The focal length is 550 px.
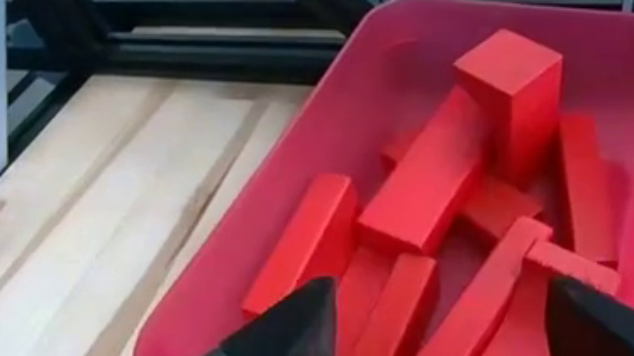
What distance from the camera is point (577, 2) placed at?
299 millimetres

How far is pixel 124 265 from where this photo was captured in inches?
10.53

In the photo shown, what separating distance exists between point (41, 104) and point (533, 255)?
321mm

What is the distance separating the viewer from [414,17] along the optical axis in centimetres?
25.6

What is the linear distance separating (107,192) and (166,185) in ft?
0.112

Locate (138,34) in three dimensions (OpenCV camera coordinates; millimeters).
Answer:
(-116, -94, 386)

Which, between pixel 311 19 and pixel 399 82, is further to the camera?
pixel 311 19

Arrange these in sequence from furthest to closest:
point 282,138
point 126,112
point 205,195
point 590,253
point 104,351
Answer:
point 126,112, point 205,195, point 104,351, point 282,138, point 590,253

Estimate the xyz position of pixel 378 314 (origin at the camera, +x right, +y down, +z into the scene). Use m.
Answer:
(0.022, 0.049, 0.194)

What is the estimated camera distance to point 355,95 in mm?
249

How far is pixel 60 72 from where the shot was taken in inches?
15.44

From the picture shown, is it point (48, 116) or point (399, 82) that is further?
point (48, 116)

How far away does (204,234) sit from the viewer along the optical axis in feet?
0.878

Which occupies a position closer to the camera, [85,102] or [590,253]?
[590,253]

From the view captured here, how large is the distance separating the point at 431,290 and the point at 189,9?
0.276 meters

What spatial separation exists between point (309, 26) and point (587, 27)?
178mm

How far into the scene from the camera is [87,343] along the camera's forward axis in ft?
0.795

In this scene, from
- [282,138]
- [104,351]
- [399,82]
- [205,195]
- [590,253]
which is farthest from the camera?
[205,195]

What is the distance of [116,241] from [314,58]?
0.144m

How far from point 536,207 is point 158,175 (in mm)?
195

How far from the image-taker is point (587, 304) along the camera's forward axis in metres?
0.084

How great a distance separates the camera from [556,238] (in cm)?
20.8

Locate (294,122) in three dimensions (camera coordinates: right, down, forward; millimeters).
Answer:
(-8, -21, 221)
